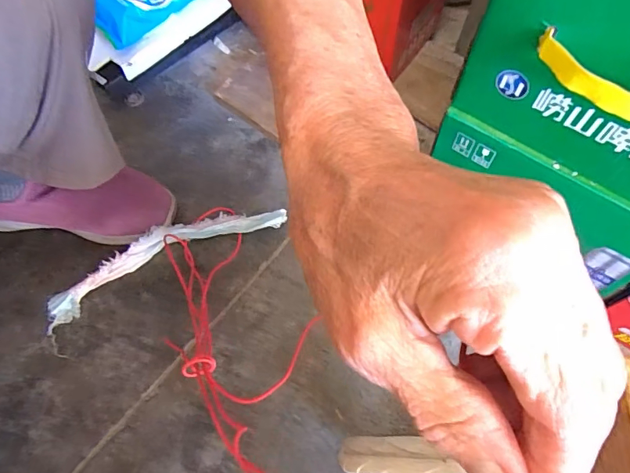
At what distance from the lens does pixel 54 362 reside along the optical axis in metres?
0.460

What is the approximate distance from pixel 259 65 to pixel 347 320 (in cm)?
57.8

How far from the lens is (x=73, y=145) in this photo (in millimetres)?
322

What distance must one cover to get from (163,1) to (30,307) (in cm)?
39.8

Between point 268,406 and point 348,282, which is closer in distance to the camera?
point 348,282

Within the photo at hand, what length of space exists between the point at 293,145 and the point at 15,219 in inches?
18.80

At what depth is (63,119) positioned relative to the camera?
304 millimetres

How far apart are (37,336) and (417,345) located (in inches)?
19.20

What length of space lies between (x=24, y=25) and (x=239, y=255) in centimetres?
32.3

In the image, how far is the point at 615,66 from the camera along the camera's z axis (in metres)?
0.266

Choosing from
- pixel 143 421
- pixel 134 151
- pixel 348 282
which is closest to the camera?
pixel 348 282

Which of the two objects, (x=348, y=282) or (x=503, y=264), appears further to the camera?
(x=348, y=282)

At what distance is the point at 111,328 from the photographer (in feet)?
1.561

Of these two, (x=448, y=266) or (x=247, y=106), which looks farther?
(x=247, y=106)

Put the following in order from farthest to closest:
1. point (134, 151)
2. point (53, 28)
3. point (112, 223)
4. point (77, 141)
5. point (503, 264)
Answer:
1. point (134, 151)
2. point (112, 223)
3. point (77, 141)
4. point (53, 28)
5. point (503, 264)

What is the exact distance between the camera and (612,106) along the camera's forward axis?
0.827ft

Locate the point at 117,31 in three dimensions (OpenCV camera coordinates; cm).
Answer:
(-23.8, -24.6, 53.2)

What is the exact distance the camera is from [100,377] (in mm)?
455

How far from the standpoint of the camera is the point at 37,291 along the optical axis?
0.493 meters

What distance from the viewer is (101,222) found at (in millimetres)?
486

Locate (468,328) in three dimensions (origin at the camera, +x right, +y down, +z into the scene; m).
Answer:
(0.034, 0.020, 0.097)

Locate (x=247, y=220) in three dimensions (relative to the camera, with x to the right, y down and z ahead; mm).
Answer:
(-78, -19, 513)
